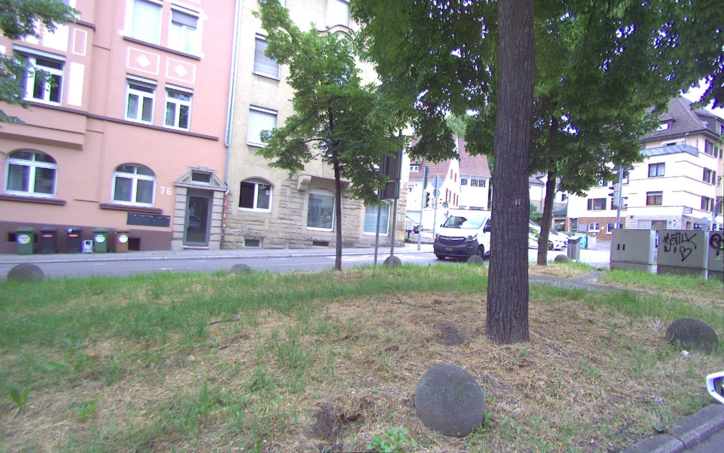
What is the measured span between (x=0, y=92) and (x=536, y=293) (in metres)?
8.72

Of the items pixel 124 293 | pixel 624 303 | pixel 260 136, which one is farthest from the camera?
pixel 260 136

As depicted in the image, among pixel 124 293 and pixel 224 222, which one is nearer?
pixel 124 293

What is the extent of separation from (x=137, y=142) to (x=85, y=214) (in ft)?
10.9

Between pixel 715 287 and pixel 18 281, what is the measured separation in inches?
543

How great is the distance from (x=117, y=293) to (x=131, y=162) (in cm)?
1196

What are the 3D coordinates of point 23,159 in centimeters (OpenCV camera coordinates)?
(-1246, -243, 1355)

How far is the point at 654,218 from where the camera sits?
40646 mm

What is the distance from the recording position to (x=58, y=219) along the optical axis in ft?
45.7

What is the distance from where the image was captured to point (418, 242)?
2317 centimetres

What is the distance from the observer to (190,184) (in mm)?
16030

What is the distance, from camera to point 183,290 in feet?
18.9

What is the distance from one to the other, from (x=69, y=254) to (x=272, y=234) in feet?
25.1

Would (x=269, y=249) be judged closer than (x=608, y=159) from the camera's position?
No

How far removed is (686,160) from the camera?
3954 cm

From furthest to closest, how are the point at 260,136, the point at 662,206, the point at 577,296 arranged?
the point at 662,206
the point at 260,136
the point at 577,296

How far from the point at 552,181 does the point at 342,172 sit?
7.24m

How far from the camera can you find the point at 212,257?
530 inches

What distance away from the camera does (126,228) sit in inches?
568

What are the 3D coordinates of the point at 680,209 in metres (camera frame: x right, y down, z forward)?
(33.07, -2.00, 38.85)

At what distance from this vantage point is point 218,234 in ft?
54.7

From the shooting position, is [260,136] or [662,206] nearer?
[260,136]

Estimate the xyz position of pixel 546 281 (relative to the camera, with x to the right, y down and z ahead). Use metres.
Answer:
(4.06, 1.13, 8.28)
